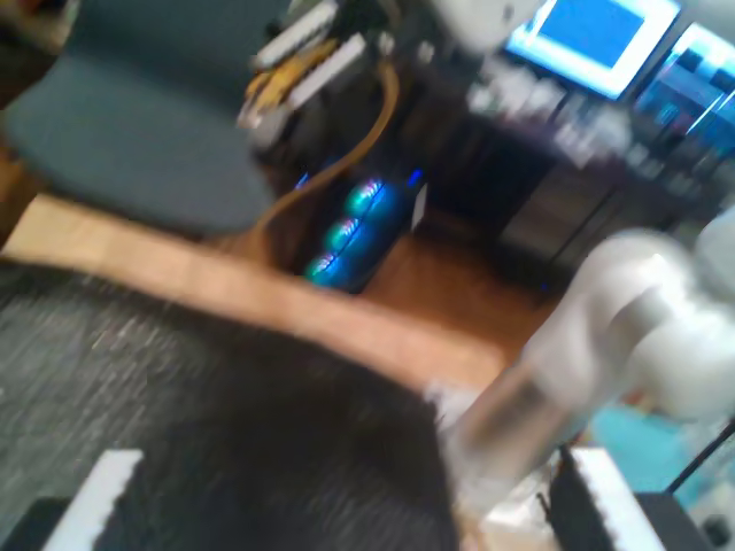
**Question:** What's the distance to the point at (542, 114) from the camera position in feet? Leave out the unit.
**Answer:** 7.2

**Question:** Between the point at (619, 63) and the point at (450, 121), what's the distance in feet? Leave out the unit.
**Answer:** 2.0

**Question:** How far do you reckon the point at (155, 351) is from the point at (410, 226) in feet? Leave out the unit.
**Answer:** 4.9

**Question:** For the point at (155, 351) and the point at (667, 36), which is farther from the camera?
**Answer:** point at (667, 36)

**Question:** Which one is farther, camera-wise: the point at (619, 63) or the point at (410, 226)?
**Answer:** point at (619, 63)

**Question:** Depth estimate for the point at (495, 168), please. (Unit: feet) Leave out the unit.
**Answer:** 8.9

